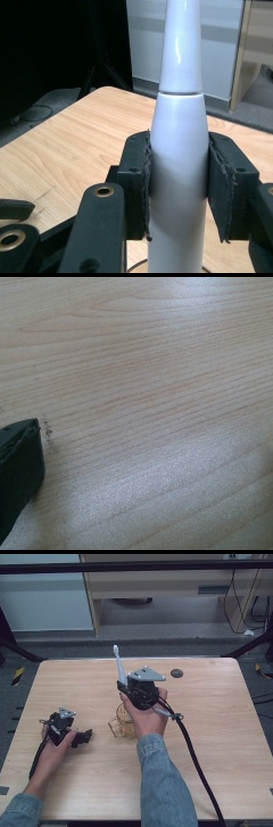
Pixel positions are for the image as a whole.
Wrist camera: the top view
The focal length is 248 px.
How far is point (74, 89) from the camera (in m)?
1.835
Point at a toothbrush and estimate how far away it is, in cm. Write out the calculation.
Pixel: (177, 148)
Edges: (150, 136), (207, 137)
Apparent span = sqrt((207 - 150)^2 + (137 - 136)^2) = 57 px
Real span: about 2.1 cm
Depth = focal length * real span / apparent span = 248 * 2.1 / 57 = 9.1 cm
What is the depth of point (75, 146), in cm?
40.9
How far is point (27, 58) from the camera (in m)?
1.384
